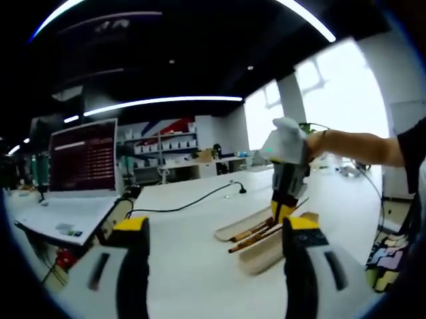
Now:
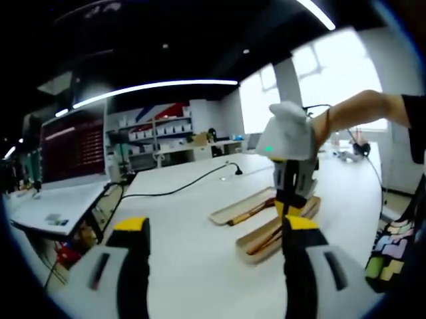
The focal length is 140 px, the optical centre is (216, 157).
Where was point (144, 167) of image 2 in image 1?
[148, 181]
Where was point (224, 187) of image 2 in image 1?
[228, 205]
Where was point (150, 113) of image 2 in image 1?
[155, 127]
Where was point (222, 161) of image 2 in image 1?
[227, 180]
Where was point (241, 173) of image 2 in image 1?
[245, 191]
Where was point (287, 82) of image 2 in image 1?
[291, 97]
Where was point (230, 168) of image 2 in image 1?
[234, 187]
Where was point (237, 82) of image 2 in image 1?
[242, 99]
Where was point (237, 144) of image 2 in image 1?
[242, 161]
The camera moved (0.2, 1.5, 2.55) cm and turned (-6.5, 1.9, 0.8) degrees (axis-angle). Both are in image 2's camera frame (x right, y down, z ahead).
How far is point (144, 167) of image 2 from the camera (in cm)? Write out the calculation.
Same point in image 1: (148, 181)
Lens distortion: too large to triangulate
Depth ≈ 444.4 cm
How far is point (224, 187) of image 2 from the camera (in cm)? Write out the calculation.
Same point in image 1: (228, 205)
Lens distortion: small
With the camera's turn undone = (228, 205) rotated by (6.5, -1.9, -0.8) degrees = (224, 188)
Disparity in y = 188 - 187 = 1 px, too small to triangulate
Depth ≈ 51.9 cm
